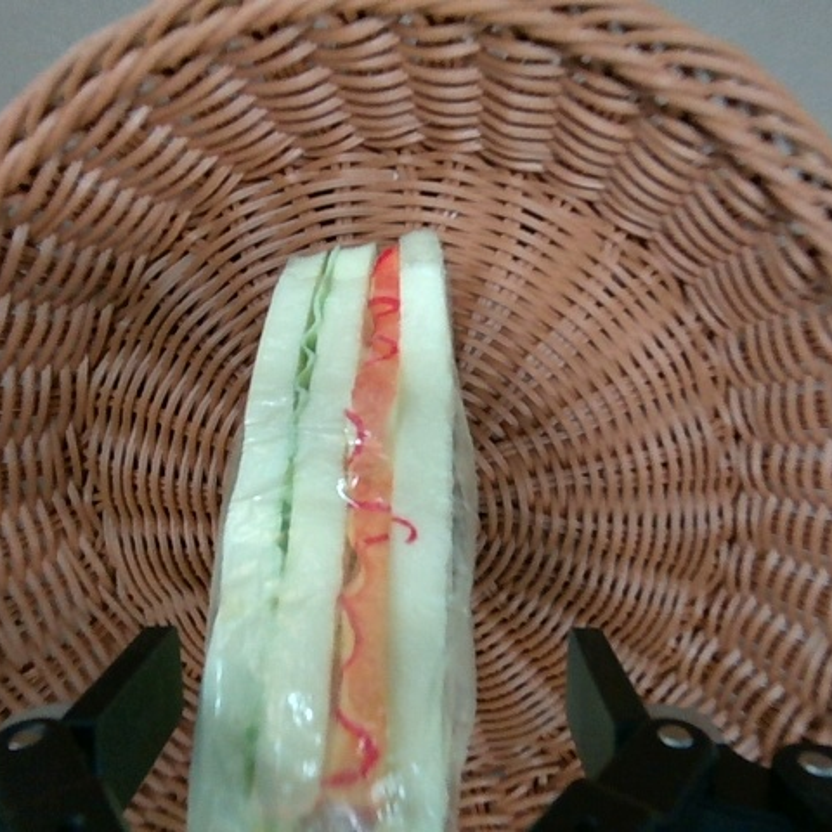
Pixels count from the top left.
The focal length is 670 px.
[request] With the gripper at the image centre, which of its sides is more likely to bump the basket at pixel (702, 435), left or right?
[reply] Right
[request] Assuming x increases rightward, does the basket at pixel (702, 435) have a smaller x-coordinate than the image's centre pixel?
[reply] No
